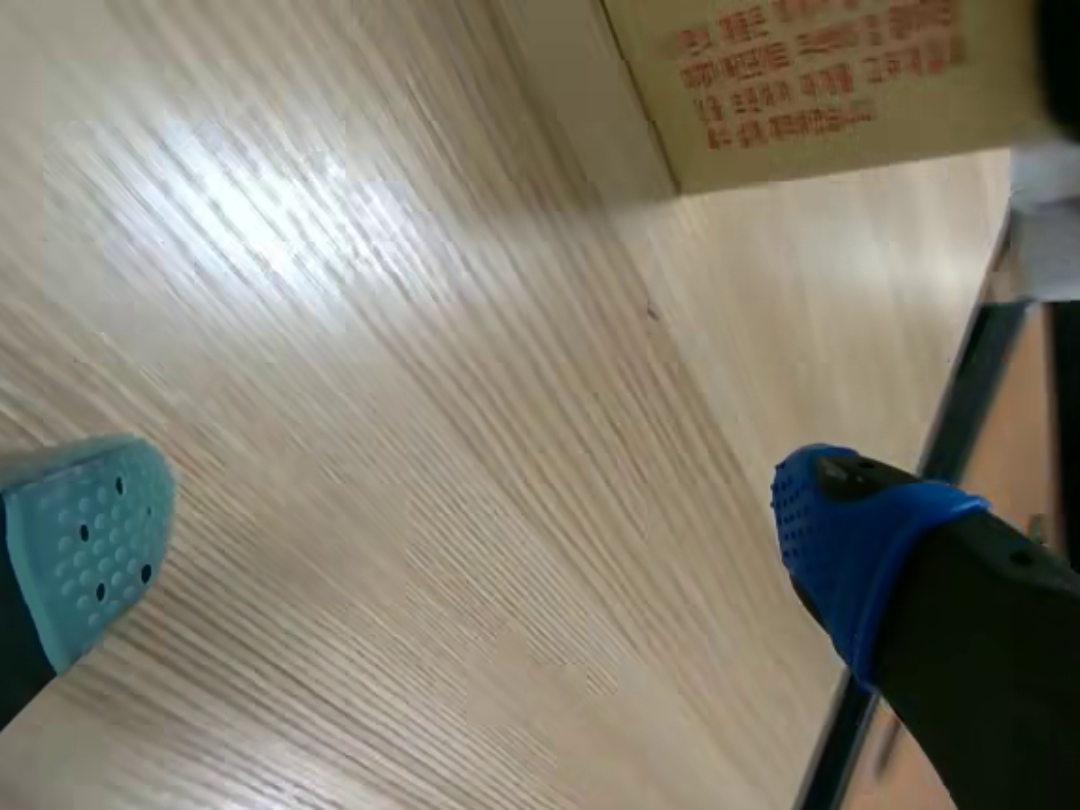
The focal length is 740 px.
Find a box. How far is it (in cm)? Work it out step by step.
Position in the image: (759, 89)
Endpoints: (641, 96), (1037, 96)
Size in pixels = 1037 - 641 = 396 px
Actual size: about 9.6 cm
Depth = focal length * actual size / size in pixels = 740 * 9.6 / 396 = 17.9 cm
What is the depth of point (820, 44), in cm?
17.0
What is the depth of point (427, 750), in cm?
20.0
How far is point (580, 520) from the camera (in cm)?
23.5
